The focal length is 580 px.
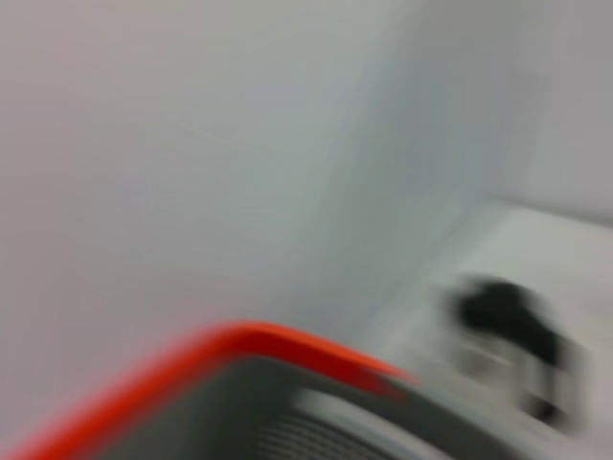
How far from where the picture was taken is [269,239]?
489mm

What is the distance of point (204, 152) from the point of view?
15.48 inches

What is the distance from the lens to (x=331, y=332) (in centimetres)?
64.3

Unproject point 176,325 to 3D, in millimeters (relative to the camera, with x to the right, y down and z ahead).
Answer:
(-91, 68, 429)

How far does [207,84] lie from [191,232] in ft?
0.335

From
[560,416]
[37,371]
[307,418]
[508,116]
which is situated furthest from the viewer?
[508,116]

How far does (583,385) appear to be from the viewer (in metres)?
0.578

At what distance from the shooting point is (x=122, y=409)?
39.1cm

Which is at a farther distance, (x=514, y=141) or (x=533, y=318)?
(x=514, y=141)

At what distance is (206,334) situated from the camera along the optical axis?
436 millimetres

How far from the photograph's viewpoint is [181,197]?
0.391 meters

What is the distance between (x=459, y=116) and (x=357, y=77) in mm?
264

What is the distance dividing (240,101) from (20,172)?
0.160 m

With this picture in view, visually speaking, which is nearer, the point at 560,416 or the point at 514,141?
the point at 560,416

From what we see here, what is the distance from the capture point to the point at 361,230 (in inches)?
24.51

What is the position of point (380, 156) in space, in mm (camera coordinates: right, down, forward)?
(82, -79, 599)

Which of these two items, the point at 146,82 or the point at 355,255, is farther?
the point at 355,255

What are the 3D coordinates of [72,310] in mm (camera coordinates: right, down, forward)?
(-135, 46, 349)

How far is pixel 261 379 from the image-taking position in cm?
41.5

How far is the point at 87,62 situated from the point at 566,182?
2.319 ft

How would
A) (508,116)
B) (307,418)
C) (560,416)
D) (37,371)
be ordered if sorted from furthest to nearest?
(508,116) → (560,416) → (307,418) → (37,371)

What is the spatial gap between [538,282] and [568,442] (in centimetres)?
23.5

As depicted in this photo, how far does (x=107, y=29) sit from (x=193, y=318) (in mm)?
220
